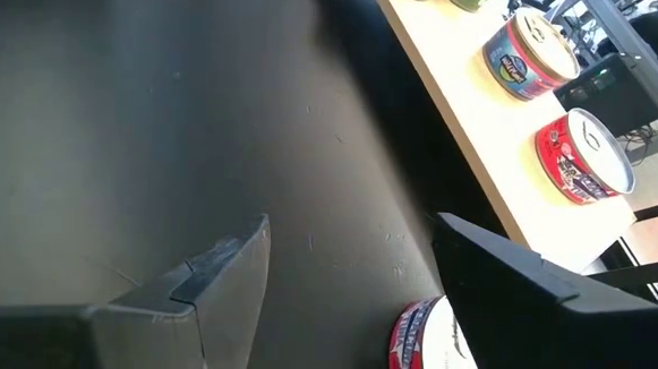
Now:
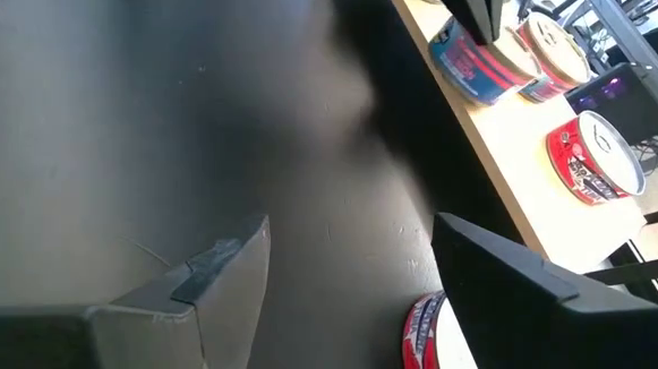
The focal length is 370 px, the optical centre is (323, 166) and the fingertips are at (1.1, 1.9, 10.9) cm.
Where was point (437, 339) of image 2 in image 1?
[422, 354]
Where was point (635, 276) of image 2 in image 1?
[630, 281]
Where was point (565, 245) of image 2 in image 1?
[556, 246]
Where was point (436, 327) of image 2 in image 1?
[422, 340]
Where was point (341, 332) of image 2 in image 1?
[325, 347]
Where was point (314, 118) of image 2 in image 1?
[296, 122]
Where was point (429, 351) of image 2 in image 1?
[416, 365]
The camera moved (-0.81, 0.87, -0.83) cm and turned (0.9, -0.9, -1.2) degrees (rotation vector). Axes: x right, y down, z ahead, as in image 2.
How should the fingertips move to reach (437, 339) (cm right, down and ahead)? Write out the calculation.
Same point in image 1: (422, 354)
Lens distortion: small
With the camera's turn undone = (422, 354) rotated by (-0.9, 0.9, 1.2) degrees = (425, 364)
Parallax in y = 364 - 339 = 25 px
Pixels from centre = 364 - 166 = 198 px
Depth = (focal length × move down - pixels from centre × move ahead) / parallax = (370 × 0.87 - 198 × (-0.83)) / 25 = (321.9 - (-164.34)) / 25 = 486.24 / 25 = 19.4 cm
Right of the camera = (x - centre x) × depth / focal length = (437 - 323) × 19.4 / 370 = 6.0 cm
Down from the camera = (y - centre y) × depth / focal length = (339 - 166) × 19.4 / 370 = 9.1 cm
From the fingertips = (right, down, depth) - fingertips = (6.0, 9.1, 19.4) - (1.1, 1.9, 10.9) = (4.9, 7.2, 8.5) cm
Between the fingers? no
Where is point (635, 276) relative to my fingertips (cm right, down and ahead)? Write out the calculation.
Same point in image 1: (630, 281)
Lens distortion: small
With the camera's turn undone = (630, 281) rotated by (-0.9, 0.9, 1.2) degrees = (639, 296)
Parallax in y = 296 - 276 = 20 px
Pixels from centre = 296 - 166 = 130 px
Depth = (focal length × move down - pixels from centre × move ahead) / parallax = (370 × 0.87 - 130 × (-0.83)) / 20 = (321.9 - (-107.9)) / 20 = 429.8 / 20 = 21.5 cm
Right of the camera ≈ 18.4 cm
Down from the camera ≈ 6.5 cm
From the fingertips = (right, down, depth) - fingertips = (18.4, 6.5, 21.5) - (1.1, 1.9, 10.9) = (17.3, 4.6, 10.6) cm
Between the fingers? no
